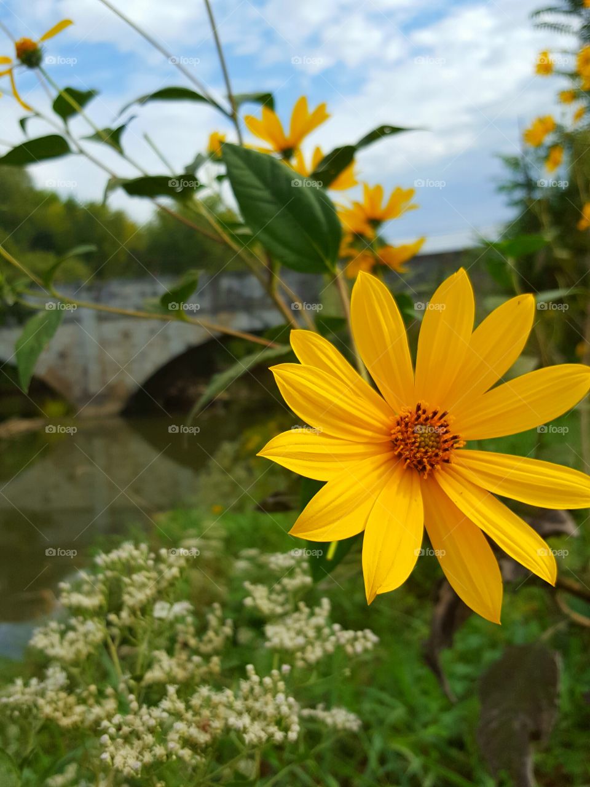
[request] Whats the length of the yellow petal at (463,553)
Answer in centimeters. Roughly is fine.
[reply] 3 centimeters
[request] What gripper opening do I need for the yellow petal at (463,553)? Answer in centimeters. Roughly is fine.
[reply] 1 centimeter
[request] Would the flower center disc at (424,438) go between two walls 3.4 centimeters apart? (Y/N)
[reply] Y
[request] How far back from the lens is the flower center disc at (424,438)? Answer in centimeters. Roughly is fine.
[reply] 19 centimeters
